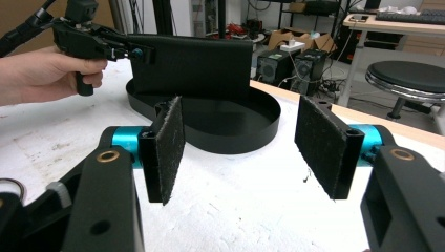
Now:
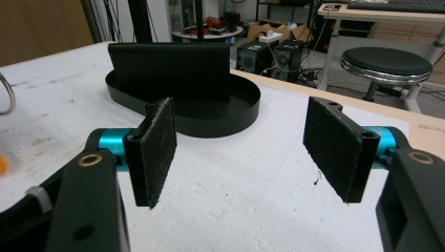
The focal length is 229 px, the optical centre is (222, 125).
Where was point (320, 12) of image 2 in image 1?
[346, 22]
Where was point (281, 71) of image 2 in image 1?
[302, 81]
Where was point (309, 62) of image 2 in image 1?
[331, 73]
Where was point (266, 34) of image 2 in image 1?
[287, 42]
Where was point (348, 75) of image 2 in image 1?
[374, 88]
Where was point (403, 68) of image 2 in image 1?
[435, 85]
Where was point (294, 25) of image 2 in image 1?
[317, 35]
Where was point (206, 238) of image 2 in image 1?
out of view
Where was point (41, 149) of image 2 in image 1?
[59, 155]
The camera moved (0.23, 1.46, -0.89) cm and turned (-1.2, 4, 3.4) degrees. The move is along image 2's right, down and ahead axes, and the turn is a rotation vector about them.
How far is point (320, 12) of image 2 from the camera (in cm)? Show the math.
Same point in image 1: (346, 22)
Lens distortion: small
Corrected for the turn = (346, 22) rotated by (1.2, -4, -3.4) degrees = (321, 13)
Shift in x = 321 − 320 = 1 px, too small to triangulate
Estimated depth ≈ 115.5 cm
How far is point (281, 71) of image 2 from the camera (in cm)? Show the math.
Same point in image 1: (302, 81)
Lens distortion: small
Corrected for the turn = (302, 81) rotated by (1.2, -4, -3.4) degrees = (282, 73)
Shift in y = 73 − 71 = 2 px, too small to triangulate
Estimated depth ≈ 169.7 cm
